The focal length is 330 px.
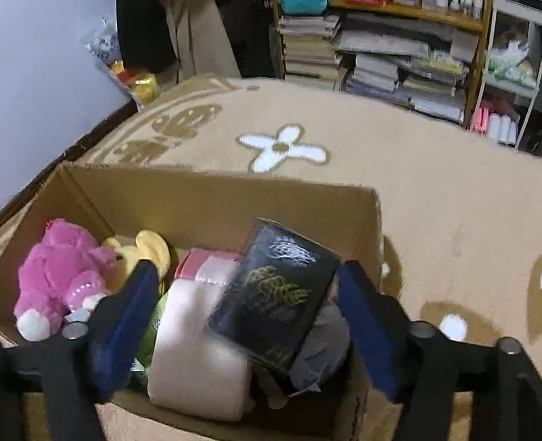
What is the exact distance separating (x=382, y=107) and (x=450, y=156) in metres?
0.133

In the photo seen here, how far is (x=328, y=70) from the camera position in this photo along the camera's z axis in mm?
998

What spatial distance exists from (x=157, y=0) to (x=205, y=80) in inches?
20.66

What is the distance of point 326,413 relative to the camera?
185mm

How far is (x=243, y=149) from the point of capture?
0.383m

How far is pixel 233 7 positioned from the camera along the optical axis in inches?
36.98

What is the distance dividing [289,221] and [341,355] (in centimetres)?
9.4

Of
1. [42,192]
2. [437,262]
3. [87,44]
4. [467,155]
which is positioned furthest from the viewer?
[87,44]

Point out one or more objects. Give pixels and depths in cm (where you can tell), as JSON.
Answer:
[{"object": "black tissue pack", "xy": [276, 300]}, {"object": "box", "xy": [196, 200], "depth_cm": 22.0}, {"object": "pink roll", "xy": [196, 364], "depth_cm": 15.3}]

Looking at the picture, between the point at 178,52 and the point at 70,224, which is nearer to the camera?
the point at 70,224

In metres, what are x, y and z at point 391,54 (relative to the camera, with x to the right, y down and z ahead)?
(0.391, -0.511, 0.882)

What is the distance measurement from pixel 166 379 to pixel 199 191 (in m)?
0.120

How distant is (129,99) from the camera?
1.221 meters

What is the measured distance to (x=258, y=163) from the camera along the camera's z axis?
1.194 feet

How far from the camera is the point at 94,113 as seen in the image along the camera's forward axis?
3.618 ft

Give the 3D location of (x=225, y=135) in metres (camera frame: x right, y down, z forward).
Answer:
(-0.058, -0.109, 0.406)

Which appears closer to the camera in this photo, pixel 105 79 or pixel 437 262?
pixel 437 262

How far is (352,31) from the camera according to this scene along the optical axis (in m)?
0.908
